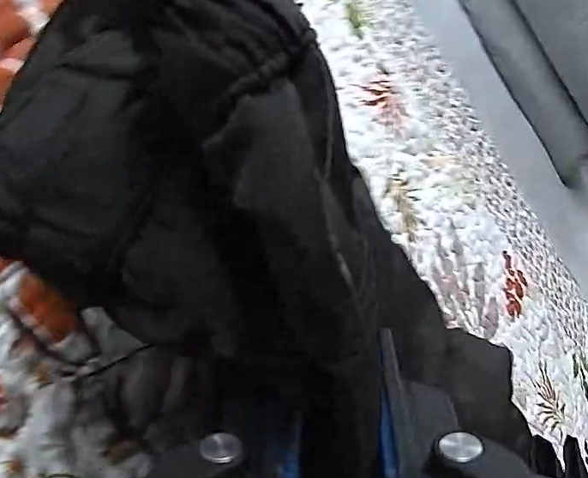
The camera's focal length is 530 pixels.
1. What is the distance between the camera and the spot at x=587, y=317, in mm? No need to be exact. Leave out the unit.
800
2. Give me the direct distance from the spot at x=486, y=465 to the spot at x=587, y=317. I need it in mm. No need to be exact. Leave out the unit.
875
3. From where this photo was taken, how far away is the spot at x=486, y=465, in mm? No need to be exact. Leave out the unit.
71
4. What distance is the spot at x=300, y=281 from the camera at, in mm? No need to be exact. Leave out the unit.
82
